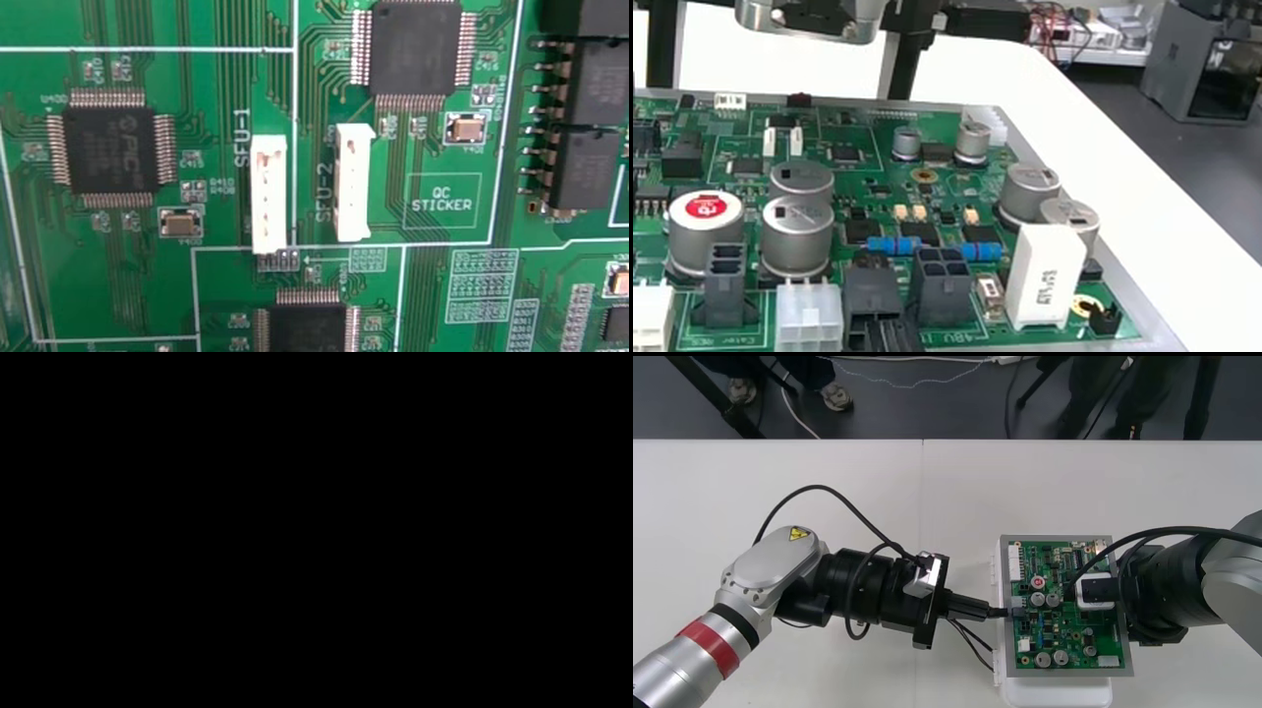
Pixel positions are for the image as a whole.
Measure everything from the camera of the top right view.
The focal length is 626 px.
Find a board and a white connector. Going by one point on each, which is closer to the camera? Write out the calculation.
Board: at (957, 170), depth ≈ 23.1 cm
White connector: at (806, 320), depth ≈ 13.7 cm
Compare the depths: 13.7 < 23.1
Closer to the camera: white connector
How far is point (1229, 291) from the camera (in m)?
0.449
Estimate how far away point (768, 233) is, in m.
0.158
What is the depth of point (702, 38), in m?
0.744
